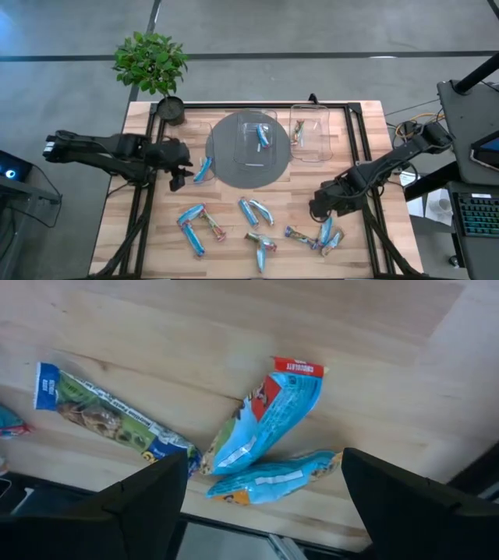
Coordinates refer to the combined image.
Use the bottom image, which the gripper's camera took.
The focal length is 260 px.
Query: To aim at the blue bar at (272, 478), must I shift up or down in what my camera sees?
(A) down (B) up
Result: (A) down
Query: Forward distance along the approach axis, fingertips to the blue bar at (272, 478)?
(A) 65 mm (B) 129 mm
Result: (A) 65 mm
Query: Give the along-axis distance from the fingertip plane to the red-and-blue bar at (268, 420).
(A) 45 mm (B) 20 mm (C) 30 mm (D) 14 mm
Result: (A) 45 mm
